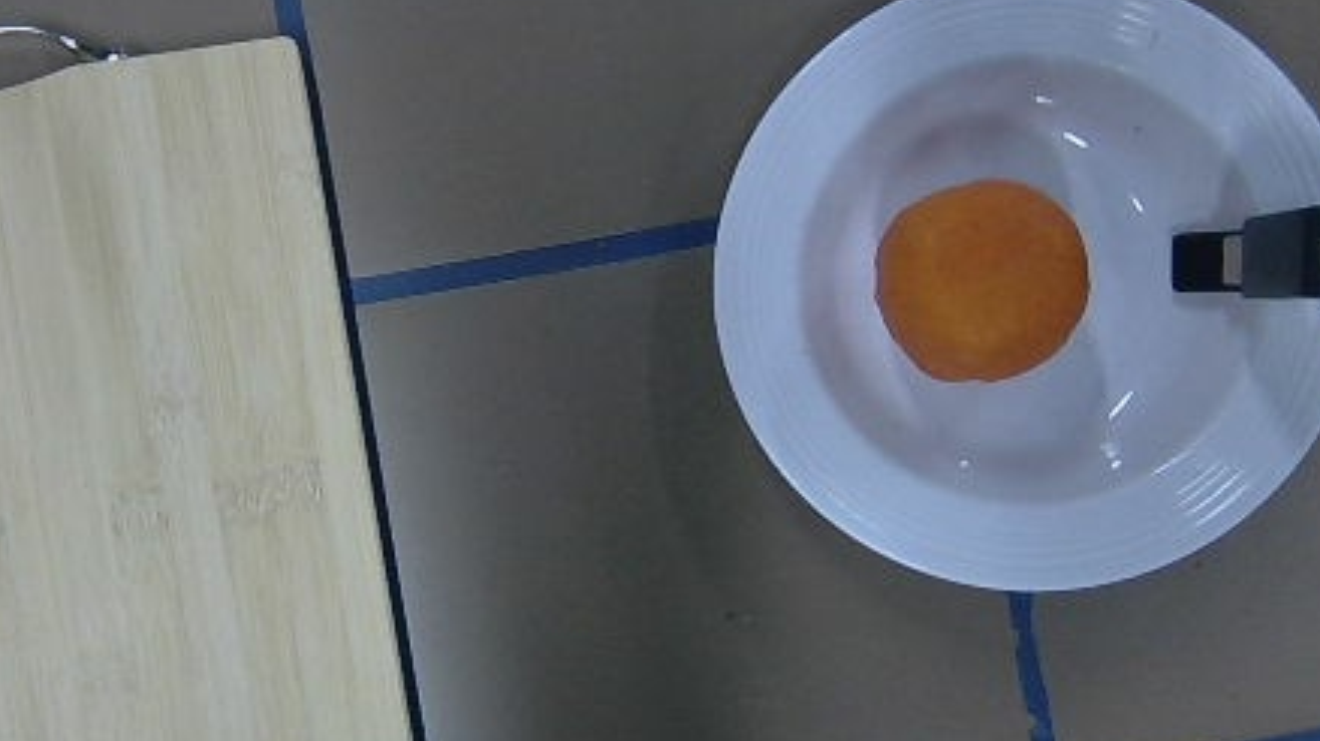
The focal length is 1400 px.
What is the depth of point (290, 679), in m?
0.52
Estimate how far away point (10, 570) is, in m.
0.51
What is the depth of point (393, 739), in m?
0.52
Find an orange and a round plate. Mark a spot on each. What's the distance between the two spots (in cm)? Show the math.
Orange: pixel (983, 263), depth ≈ 49.0 cm
Round plate: pixel (1071, 82), depth ≈ 51.2 cm
Offset in the image plane ≈ 7.9 cm
Depth offset = 51.2 − 49.0 = 2.2 cm
Straight-line distance = √(offset in the image plane² + depth offset²) = √(7.9² + 2.2²) = 8.2 cm
